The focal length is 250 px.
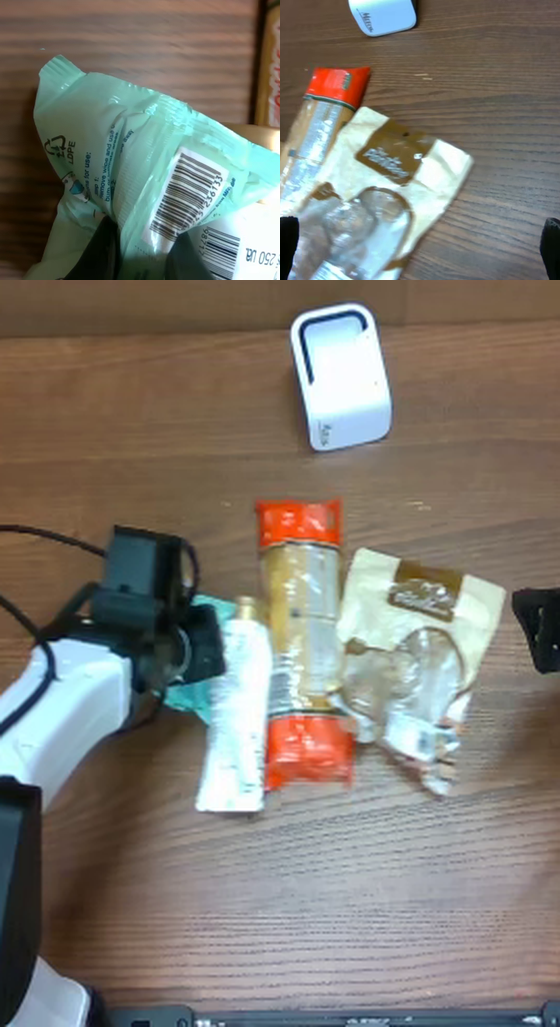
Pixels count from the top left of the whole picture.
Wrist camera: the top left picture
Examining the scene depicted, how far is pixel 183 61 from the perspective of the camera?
0.128 m

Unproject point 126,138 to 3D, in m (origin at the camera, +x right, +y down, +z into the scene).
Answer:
(-0.004, -0.001, 0.074)

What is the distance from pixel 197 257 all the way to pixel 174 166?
2.4cm

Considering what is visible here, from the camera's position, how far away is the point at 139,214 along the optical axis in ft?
0.234

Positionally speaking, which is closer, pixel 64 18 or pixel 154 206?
pixel 154 206

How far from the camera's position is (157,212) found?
7.2 centimetres

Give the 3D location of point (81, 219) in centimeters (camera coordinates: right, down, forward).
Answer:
(-2.3, 3.0, 9.7)

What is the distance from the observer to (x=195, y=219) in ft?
0.239

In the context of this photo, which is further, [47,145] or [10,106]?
[10,106]

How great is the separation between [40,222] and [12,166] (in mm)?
29

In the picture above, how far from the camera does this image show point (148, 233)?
0.072 meters

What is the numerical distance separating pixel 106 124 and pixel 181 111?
0.023 meters

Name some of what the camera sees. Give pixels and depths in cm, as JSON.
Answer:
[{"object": "mint-green packet", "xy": [117, 155], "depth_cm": 7.5}]

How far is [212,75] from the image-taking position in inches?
5.18

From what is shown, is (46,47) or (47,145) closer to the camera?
(47,145)

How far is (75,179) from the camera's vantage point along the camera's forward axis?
0.295ft

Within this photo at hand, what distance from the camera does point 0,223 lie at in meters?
0.112

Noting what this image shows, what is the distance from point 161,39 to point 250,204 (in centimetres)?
8.6
